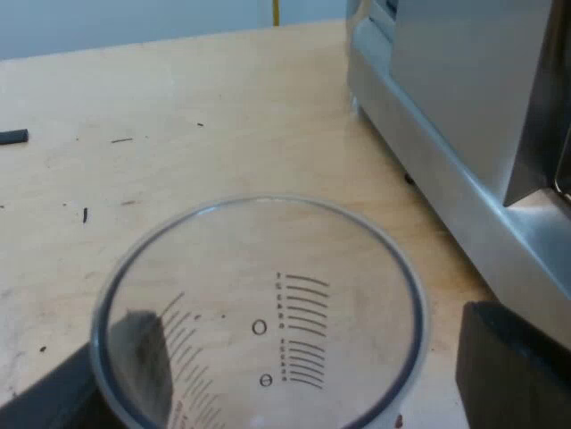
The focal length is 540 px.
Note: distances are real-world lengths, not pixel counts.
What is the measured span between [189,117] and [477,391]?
286mm

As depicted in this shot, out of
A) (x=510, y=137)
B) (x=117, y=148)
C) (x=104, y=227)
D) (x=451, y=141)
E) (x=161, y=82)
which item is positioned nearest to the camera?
(x=510, y=137)

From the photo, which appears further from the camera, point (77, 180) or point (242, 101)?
point (242, 101)

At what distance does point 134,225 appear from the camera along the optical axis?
0.277 meters

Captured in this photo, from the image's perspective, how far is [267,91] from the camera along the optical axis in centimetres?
37.7

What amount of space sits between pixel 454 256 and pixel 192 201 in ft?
0.451

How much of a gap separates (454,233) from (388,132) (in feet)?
0.254

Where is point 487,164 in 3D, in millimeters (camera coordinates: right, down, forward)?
(75, -25, 208)

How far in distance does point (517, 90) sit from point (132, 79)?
11.41 inches

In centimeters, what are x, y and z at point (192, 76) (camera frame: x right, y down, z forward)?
(-7.3, -11.0, 39.5)

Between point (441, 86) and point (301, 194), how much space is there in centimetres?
9.4

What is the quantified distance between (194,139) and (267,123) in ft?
0.155

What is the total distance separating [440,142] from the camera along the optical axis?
0.239 meters

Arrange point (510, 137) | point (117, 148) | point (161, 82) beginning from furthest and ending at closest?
point (161, 82), point (117, 148), point (510, 137)

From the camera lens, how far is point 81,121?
352 mm

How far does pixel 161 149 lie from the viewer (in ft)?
1.073

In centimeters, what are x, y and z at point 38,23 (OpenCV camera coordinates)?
(-36.9, -29.7, 79.3)

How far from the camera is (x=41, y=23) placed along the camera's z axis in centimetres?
79.5

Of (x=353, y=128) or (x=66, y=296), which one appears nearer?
(x=66, y=296)

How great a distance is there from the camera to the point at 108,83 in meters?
0.390

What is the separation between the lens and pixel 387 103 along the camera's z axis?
284mm

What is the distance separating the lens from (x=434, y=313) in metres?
0.231

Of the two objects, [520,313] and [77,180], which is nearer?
[520,313]
